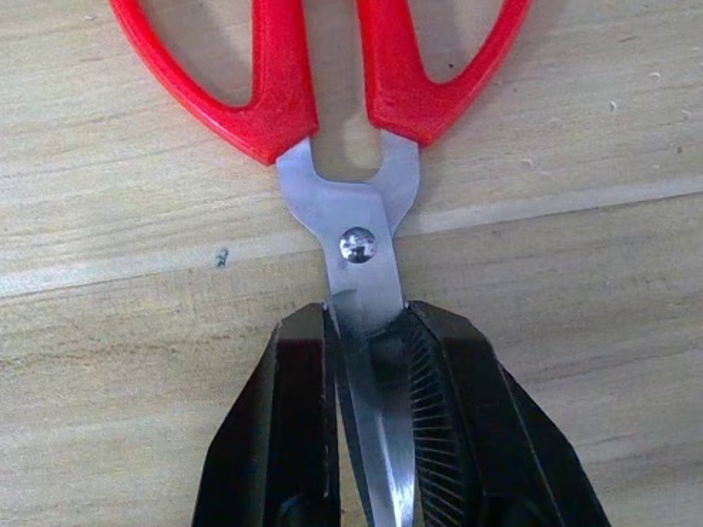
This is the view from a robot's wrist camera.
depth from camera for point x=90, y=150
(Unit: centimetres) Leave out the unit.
10.7
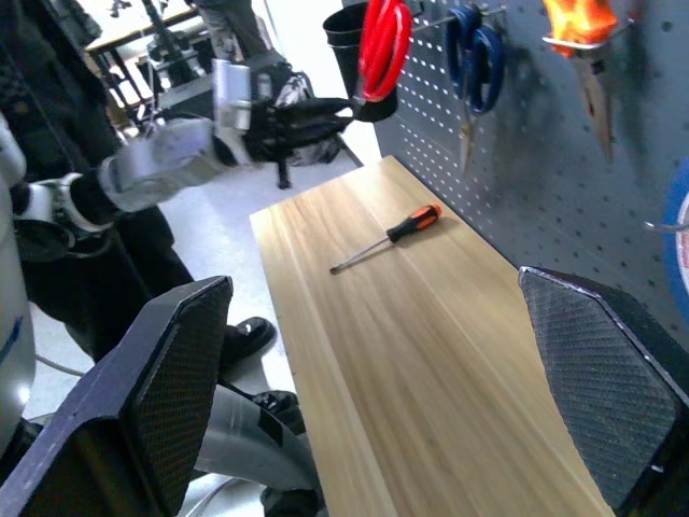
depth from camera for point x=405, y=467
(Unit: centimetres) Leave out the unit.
36.1
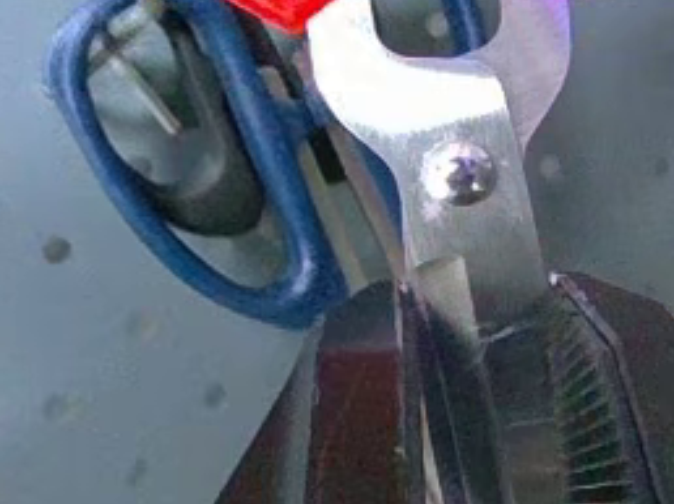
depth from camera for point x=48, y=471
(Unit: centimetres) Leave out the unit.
23.1
